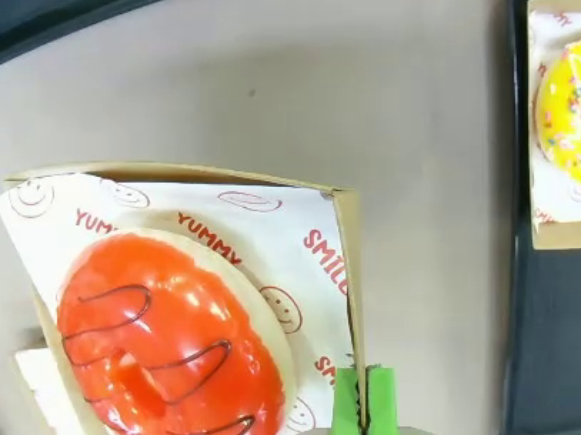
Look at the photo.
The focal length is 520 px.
Along the camera's viewing axis, the glossy red donut near (169, 360) is 5.5 inches out.
From where the picture was taken, the cardboard box near (343, 281) is about 5.4 inches away.
Comparing the spot at pixel (82, 157) with the spot at pixel (304, 378), the object at greater depth is the spot at pixel (82, 157).
The estimated depth of the spot at pixel (219, 188) from the camera is 5.4 inches.
The distance of the glossy red donut near (169, 360) from the spot at pixel (304, 378) is about 1.6 inches.
The estimated depth of the spot at pixel (520, 56) from the camera is 9.7 inches.
